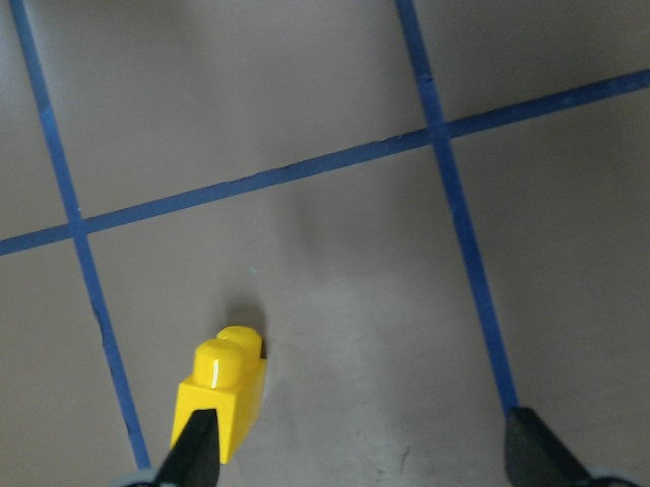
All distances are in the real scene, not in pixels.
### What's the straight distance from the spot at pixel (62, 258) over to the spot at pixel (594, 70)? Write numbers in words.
Thirteen inches.

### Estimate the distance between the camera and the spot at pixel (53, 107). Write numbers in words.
Twelve inches.

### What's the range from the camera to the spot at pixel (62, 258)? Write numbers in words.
Twelve inches.

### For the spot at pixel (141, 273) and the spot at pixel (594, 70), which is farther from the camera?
The spot at pixel (141, 273).

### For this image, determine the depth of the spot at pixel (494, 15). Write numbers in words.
Ten inches.

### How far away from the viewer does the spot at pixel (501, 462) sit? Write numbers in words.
Eleven inches.

